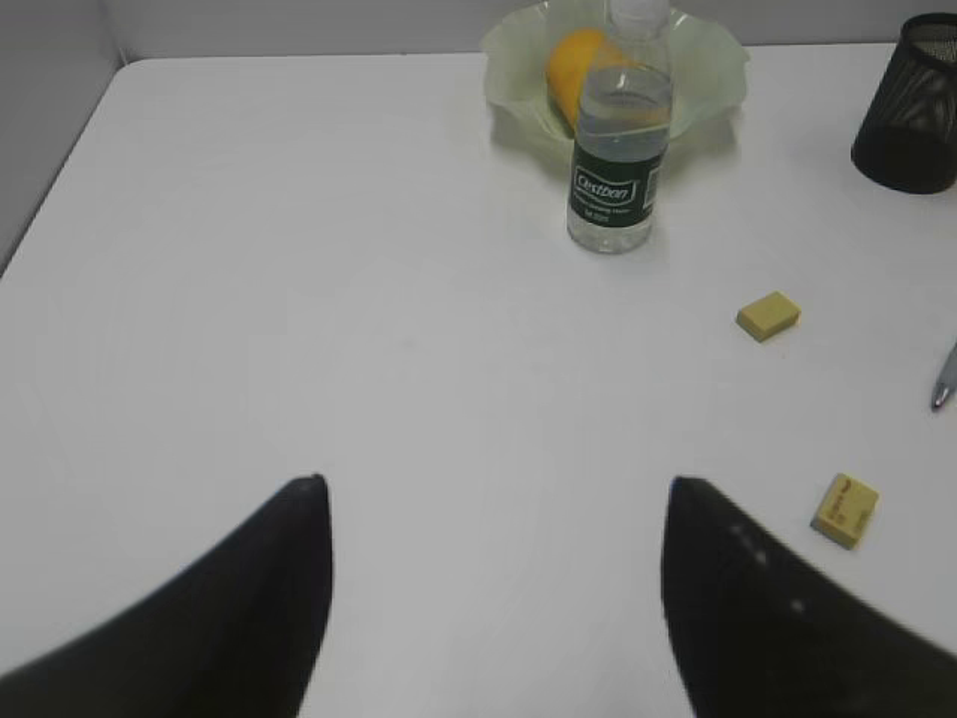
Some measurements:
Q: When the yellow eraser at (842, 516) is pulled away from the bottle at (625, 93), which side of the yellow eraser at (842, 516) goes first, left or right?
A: right
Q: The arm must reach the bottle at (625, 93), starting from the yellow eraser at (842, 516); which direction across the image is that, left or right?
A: left
